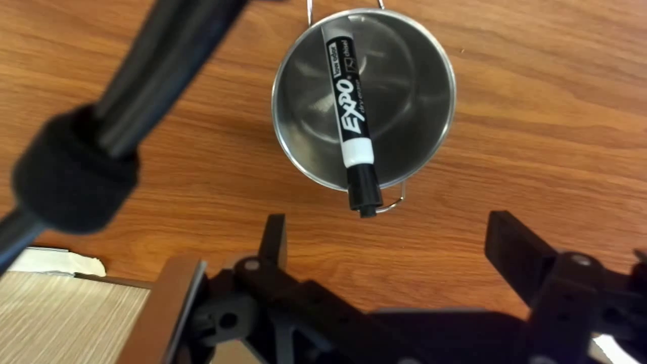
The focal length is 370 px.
Input: Need depth of the marker located at column 351, row 106 from the camera. Tell me briefly.
Output: The marker located at column 351, row 106 sits about 20.4 centimetres away.
Input: Guess how far pixel column 91, row 255 is from the lens. Tell me briefly.
Output: 31.4 centimetres, roughly.
Input: what is distance between pixel column 351, row 287 and the marker located at column 351, row 106
Tell me briefly.
Output: Around 19.3 centimetres.
Input: Of pixel column 381, row 32 and pixel column 229, row 240, which one is farther from the camera? Tell me briefly.
Output: Pixel column 229, row 240 is the farther one.
